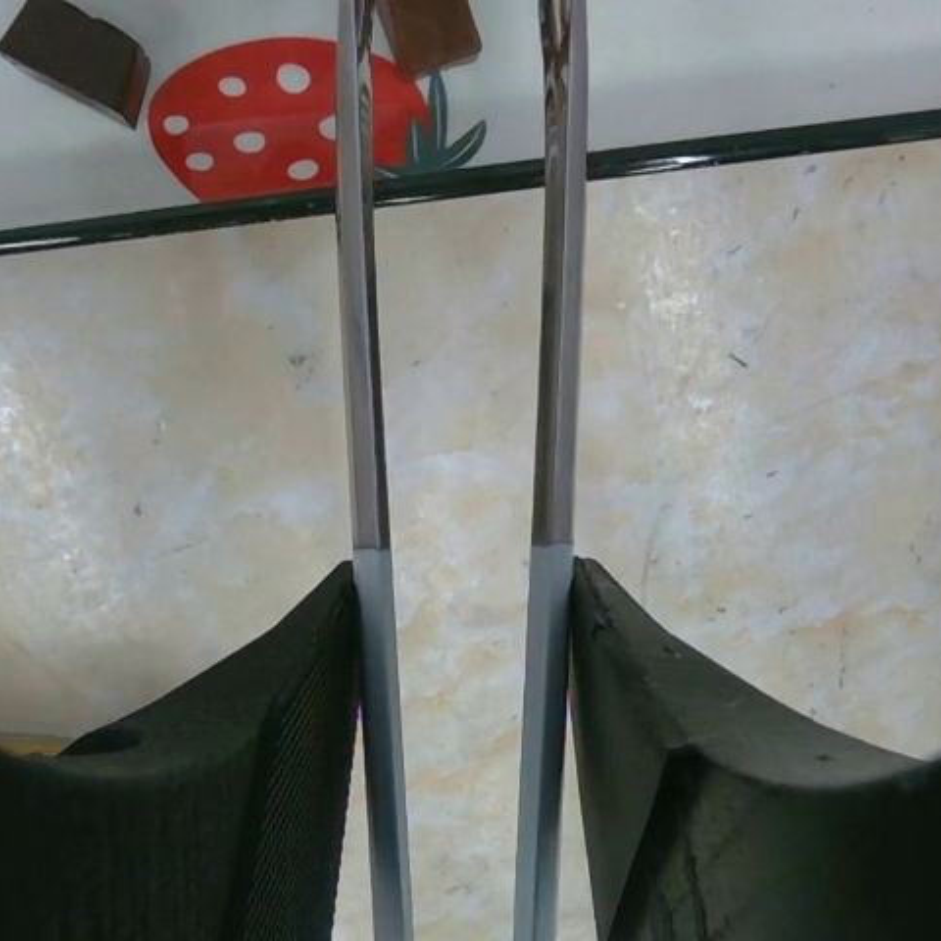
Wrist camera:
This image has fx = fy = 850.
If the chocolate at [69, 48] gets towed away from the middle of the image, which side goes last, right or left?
Right
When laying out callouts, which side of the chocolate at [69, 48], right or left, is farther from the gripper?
Left
